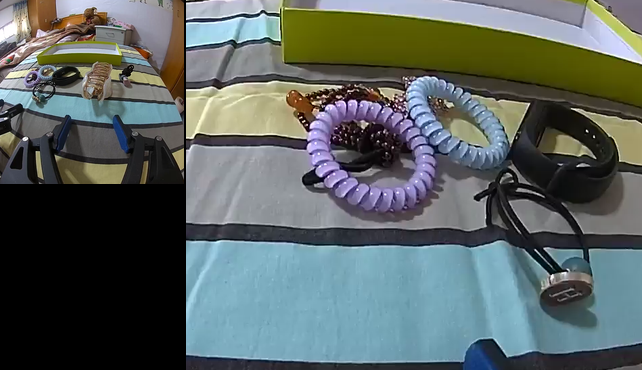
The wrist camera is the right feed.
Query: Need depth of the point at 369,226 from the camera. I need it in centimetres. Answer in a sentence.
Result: The camera sees the point at 369,226 at a depth of 15.0 cm.
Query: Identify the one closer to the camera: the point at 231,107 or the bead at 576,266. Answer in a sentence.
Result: In the depth comparison of the point at 231,107 and the bead at 576,266, the closer one is the bead at 576,266.
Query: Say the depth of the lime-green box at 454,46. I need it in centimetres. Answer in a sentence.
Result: The lime-green box at 454,46 is at a depth of 23.4 cm.
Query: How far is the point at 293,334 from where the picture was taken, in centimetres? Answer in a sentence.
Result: The camera is separated from the point at 293,334 by 11.4 cm.
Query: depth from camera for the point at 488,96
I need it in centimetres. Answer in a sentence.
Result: Relative to the camera, the point at 488,96 sits at a depth of 23.4 cm.
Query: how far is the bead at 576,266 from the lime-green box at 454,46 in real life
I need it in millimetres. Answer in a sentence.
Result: The estimated distance from the bead at 576,266 to the lime-green box at 454,46 is 147 mm.
